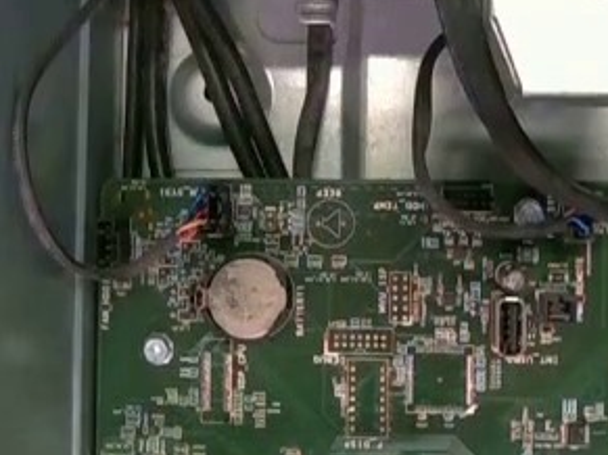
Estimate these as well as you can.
### Tell me how far into the scene the coin battery seen at 247,299 sits, measured from the camera. (in cm)
~20.9cm.

### Estimate the extra distance from the camera to the spot at 322,220 compared with the spot at 477,82. (in cm)
~7.5cm.

### Need depth of the board seen at 565,385 from the camera. (in cm)
~20.4cm.

### Using depth, how far is the coin battery seen at 247,299 from the board seen at 565,385, in cm?
~8.3cm.

### 10cm — is the spot at 379,86 closer than that to the camera? Return a boolean.
False

